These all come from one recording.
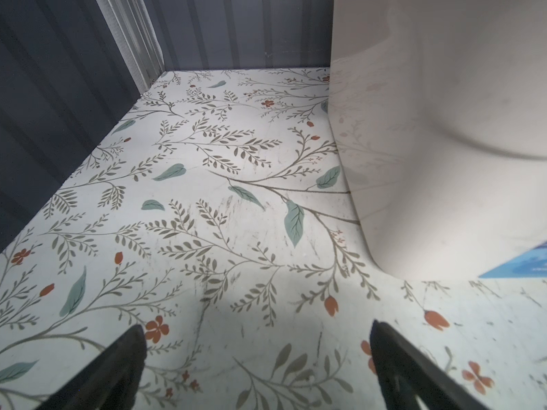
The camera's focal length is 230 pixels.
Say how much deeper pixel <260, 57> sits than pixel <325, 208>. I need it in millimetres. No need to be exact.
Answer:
Estimated 192 mm.
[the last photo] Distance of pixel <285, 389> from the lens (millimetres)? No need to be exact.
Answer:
The camera is 119 mm from pixel <285, 389>.
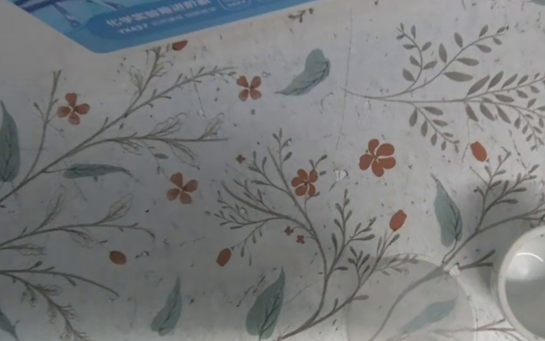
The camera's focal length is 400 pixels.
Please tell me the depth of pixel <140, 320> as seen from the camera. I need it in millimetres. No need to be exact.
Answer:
Roughly 203 mm.
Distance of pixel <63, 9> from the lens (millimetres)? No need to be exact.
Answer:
About 180 mm from the camera.
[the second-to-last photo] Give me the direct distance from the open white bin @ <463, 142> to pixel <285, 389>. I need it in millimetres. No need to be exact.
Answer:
Estimated: 126 mm.
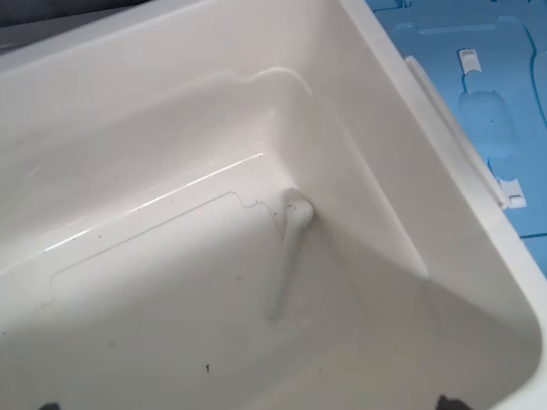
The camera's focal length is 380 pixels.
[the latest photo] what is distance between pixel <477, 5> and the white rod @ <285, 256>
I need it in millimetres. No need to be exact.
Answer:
I'd say 346 mm.
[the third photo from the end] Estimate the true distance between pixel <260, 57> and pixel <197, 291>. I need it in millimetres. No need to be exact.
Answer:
About 362 mm, straight-line.
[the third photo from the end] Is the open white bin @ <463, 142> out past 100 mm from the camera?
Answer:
No
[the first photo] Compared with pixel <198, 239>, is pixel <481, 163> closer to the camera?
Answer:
Yes
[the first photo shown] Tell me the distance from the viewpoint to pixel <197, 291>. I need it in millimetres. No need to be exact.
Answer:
It's roughly 150 mm from the lens.
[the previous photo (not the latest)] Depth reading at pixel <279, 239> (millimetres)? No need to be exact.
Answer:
About 193 mm.
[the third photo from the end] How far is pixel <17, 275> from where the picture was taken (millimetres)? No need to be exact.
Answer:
Pixel <17, 275> sits about 162 mm away.
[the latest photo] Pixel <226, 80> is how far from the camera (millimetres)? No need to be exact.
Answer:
Pixel <226, 80> sits about 251 mm away.
